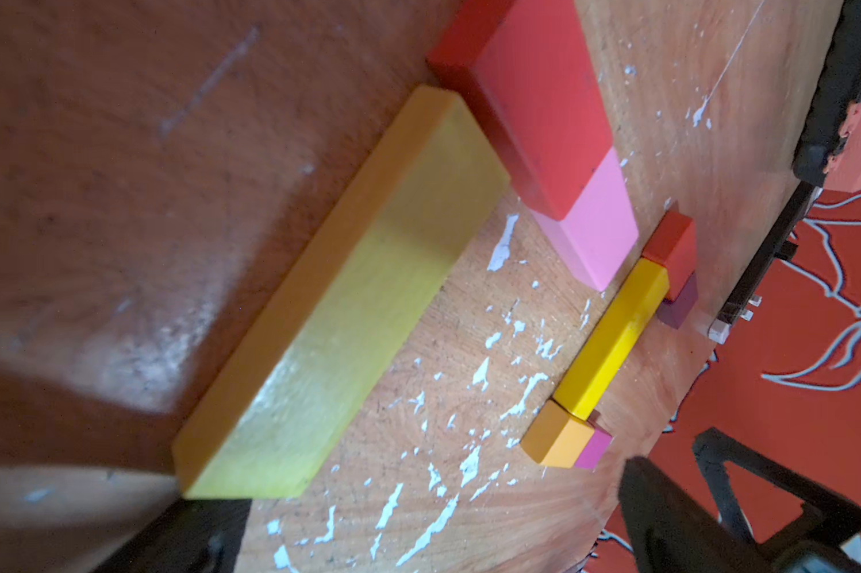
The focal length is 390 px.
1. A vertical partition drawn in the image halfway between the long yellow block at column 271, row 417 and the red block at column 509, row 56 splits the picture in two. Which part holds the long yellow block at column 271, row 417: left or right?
left
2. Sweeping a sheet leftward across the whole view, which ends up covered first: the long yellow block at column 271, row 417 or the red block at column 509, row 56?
the red block
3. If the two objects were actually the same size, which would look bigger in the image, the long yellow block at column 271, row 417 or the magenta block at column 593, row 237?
the long yellow block
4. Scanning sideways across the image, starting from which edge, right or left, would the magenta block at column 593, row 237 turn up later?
left
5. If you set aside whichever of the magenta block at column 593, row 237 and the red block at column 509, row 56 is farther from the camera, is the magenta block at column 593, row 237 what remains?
no
